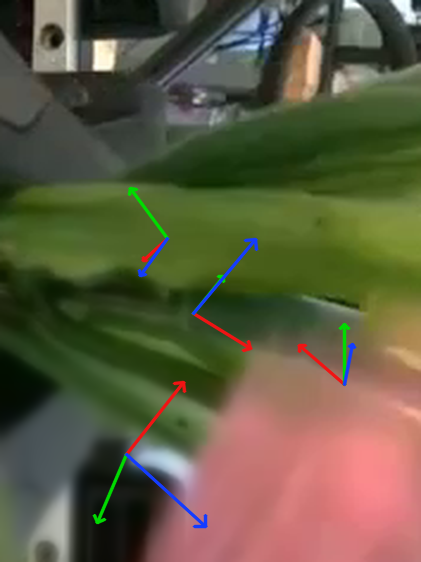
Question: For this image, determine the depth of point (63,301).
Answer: 80 mm

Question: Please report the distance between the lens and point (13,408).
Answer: 77 mm

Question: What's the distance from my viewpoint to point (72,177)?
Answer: 80 mm

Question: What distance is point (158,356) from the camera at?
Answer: 78 mm

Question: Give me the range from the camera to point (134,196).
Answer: 76 mm

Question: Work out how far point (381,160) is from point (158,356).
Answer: 29 mm

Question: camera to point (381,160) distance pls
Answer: 74 mm

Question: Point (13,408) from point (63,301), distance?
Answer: 11 mm

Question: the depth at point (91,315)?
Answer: 80 mm

